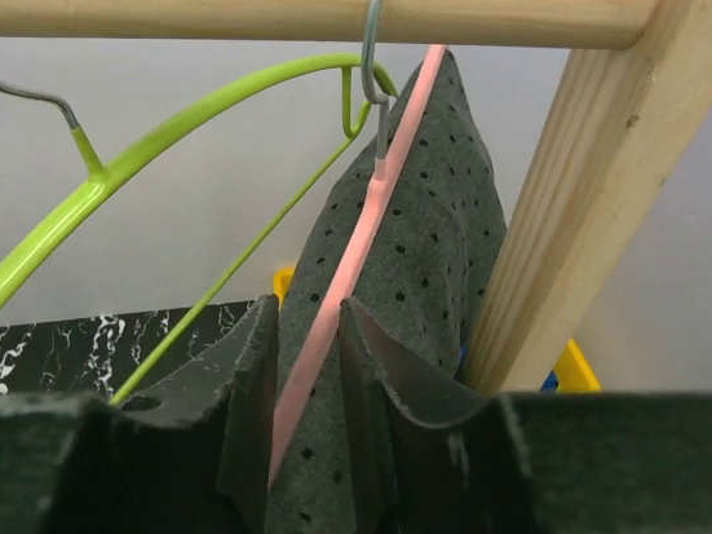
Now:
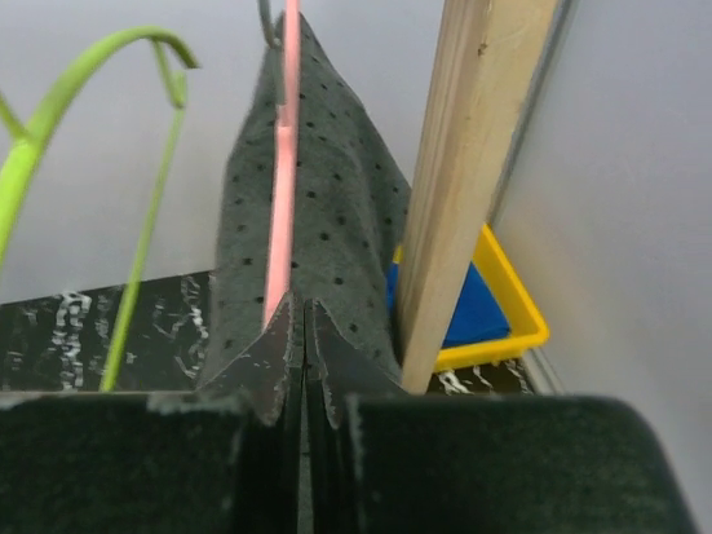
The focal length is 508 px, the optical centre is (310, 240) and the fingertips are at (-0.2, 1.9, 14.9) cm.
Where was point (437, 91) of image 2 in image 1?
[549, 157]
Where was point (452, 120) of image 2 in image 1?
[577, 191]
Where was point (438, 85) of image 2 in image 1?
[552, 150]
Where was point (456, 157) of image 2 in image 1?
[580, 229]
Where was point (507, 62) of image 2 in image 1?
[657, 136]
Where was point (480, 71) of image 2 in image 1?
[624, 144]
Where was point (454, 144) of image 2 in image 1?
[578, 215]
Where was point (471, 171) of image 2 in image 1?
[593, 245]
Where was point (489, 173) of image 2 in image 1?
[611, 250]
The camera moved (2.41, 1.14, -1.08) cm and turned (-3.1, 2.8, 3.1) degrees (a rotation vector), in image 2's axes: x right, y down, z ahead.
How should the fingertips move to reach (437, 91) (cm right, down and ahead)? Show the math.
Same point in image 1: (549, 157)
Lens distortion: small
With the camera's turn undone = (549, 157) rotated by (3.1, -2.8, -3.1) degrees = (516, 119)
Parallax in x = 516 - 437 = 79 px
Pixels from centre = 516 - 310 = 206 px
Depth = (focal length · move right - pixels from centre · move ahead) / parallax = (508 · 2.41 - 206 · (-1.08)) / 79 = (1224.28 - (-222.48)) / 79 = 1446.76 / 79 = 18.3 cm
Right of the camera = (x - centre x) · depth / focal length = (437 - 310) · 18.3 / 508 = 4.6 cm
Down from the camera = (y - centre y) · depth / focal length = (91 - 240) · 18.3 / 508 = -5.4 cm
Offset = (right, down, depth) - fingertips = (4.6, -5.4, 18.3) - (-0.2, 1.9, 14.9) = (4.8, -7.3, 3.4) cm
If I closed now, would that point be between the fingertips? no
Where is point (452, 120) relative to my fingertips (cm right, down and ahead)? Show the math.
Same point in image 1: (577, 191)
Lens distortion: small
With the camera's turn undone = (577, 191) rotated by (3.1, -2.8, -3.1) degrees = (544, 151)
Parallax in x = 544 - 452 = 92 px
Pixels from centre = 544 - 310 = 234 px
Depth = (focal length · move right - pixels from centre · move ahead) / parallax = (508 · 2.41 - 234 · (-1.08)) / 92 = (1224.28 - (-252.72)) / 92 = 1477 / 92 = 16.1 cm
Right of the camera = (x - centre x) · depth / focal length = (452 - 310) · 16.1 / 508 = 4.5 cm
Down from the camera = (y - centre y) · depth / focal length = (120 - 240) · 16.1 / 508 = -3.8 cm
Offset = (right, down, depth) - fingertips = (4.5, -3.8, 16.1) - (-0.2, 1.9, 14.9) = (4.7, -5.7, 1.2) cm
If I closed now, would that point be between the fingertips? no
